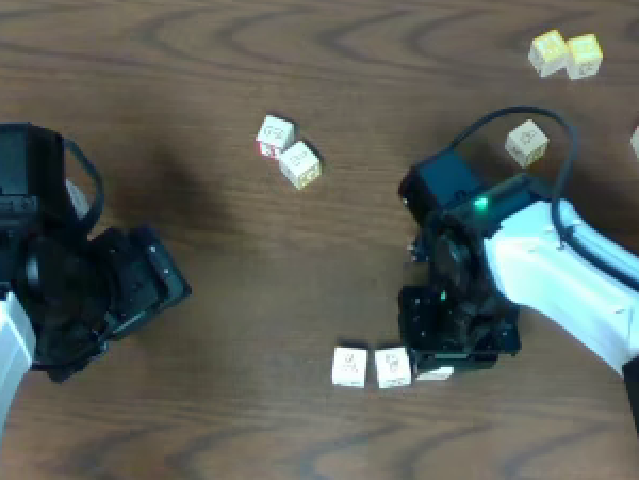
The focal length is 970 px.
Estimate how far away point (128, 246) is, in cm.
70.5
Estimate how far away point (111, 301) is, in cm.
69.2
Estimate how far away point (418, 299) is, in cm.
84.3
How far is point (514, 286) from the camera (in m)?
0.66
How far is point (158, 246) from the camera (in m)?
0.72
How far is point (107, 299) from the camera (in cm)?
68.6
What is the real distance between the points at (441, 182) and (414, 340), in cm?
14.2
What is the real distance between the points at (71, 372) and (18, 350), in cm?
21.2
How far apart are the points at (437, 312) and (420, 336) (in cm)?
2.5
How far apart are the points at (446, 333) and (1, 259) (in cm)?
40.0
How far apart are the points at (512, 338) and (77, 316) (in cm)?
37.4
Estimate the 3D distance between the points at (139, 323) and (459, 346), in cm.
27.1
